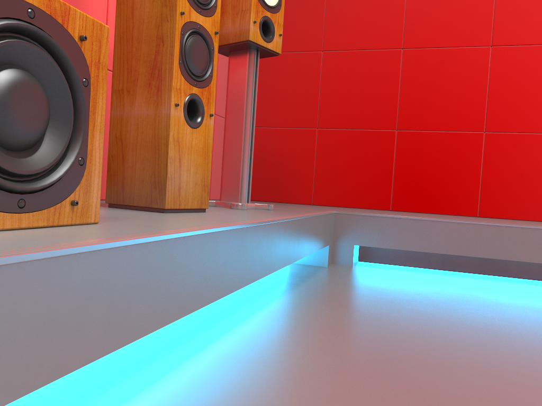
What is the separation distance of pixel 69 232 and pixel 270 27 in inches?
55.9

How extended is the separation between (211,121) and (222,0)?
2.27 ft

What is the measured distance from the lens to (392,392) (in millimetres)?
802

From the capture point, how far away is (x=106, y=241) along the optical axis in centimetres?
60

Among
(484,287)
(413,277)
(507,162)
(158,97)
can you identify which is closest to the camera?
(158,97)

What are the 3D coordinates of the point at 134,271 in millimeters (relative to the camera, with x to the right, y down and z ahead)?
(-195, 98, 668)

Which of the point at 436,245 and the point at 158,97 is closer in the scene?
the point at 158,97

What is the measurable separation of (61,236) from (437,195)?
2.54m

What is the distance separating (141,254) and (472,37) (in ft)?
8.87

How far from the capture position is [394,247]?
213 cm

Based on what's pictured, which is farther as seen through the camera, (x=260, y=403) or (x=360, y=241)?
(x=360, y=241)

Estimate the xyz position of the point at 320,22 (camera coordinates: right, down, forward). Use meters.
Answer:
(0.32, -1.17, 3.04)

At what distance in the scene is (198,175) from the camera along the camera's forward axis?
55.2 inches

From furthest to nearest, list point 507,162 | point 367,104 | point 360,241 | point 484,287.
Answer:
1. point 367,104
2. point 507,162
3. point 360,241
4. point 484,287

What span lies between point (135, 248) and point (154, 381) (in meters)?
0.26

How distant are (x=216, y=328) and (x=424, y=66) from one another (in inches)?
91.6

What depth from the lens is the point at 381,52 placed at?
292cm

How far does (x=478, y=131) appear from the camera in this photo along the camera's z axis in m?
2.76

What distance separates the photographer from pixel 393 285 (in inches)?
70.4

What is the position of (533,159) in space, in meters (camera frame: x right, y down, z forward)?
(1.49, -0.25, 2.67)

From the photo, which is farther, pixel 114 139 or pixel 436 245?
pixel 436 245

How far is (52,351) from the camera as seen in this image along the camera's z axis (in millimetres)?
526

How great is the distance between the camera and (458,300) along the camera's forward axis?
5.23 feet
